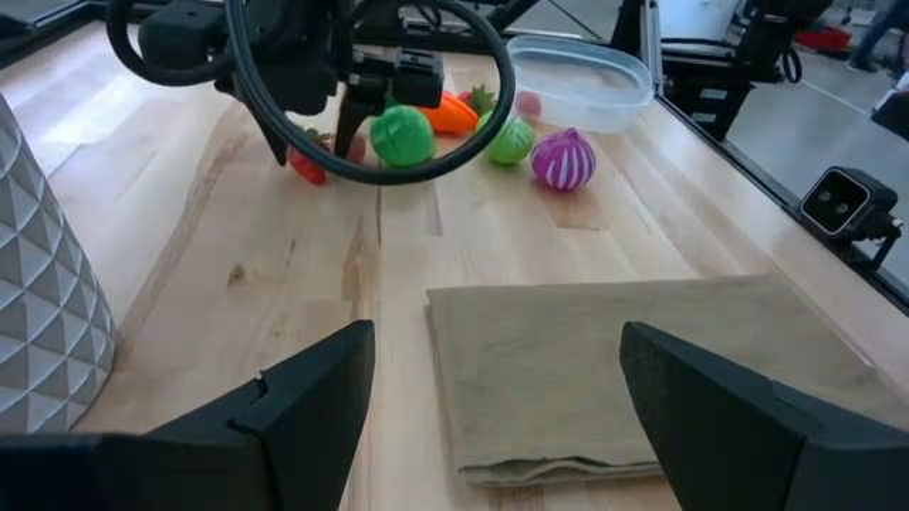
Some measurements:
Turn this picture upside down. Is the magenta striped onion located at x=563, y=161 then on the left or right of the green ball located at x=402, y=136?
Left
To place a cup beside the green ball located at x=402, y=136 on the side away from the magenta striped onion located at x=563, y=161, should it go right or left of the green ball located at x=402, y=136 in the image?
Left
